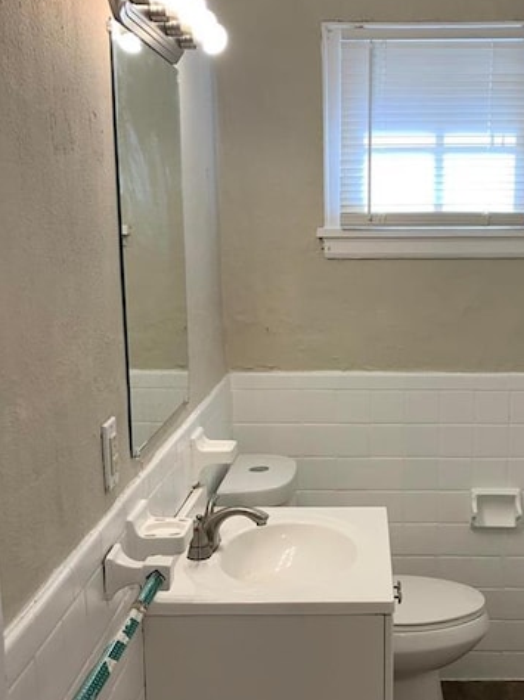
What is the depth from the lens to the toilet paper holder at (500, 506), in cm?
296.3
